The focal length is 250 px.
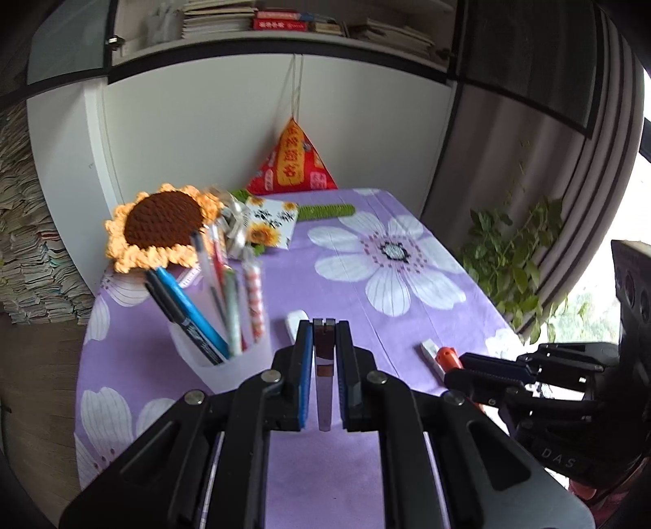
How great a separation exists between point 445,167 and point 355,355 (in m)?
0.965

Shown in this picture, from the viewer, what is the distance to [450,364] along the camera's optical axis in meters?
0.142

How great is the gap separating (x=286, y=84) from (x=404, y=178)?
51.7 cm

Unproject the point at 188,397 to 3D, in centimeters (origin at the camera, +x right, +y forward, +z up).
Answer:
(-4.6, 6.5, -4.4)

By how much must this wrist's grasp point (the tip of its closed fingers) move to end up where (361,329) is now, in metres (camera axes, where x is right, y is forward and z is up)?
(0.040, 0.148, -0.038)

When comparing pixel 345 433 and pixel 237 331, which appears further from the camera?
pixel 345 433

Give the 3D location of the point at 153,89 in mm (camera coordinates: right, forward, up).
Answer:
(-409, 367, 415)

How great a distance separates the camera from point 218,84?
431 mm

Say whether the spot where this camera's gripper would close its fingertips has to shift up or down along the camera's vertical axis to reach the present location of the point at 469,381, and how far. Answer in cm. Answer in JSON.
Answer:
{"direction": "down", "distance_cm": 3.6}

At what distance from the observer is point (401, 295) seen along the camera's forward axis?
32.3 cm

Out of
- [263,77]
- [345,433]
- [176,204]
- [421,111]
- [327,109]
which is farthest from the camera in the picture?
[421,111]

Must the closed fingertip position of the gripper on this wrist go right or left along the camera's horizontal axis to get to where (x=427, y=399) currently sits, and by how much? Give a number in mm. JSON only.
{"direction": "right", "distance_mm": 35}

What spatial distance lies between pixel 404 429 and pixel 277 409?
4.0cm

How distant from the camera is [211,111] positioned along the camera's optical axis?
0.472 meters

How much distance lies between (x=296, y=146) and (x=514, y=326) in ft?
2.363

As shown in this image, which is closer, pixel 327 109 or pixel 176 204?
pixel 176 204

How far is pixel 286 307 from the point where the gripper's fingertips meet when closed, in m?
0.167

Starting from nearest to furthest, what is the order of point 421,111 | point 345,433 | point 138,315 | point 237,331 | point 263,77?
point 237,331 < point 345,433 < point 138,315 < point 263,77 < point 421,111

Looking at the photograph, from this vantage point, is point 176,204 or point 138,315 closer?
point 138,315

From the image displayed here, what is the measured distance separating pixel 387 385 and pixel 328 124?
68.0 centimetres

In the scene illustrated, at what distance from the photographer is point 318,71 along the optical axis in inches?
19.31

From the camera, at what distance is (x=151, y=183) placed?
0.524m

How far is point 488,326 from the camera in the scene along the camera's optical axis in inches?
11.53

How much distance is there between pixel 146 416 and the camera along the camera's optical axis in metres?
0.162

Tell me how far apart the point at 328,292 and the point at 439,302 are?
0.508 feet

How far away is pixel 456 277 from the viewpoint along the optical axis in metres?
0.363

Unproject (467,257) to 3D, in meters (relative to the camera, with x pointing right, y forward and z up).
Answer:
(0.347, 0.551, 0.021)
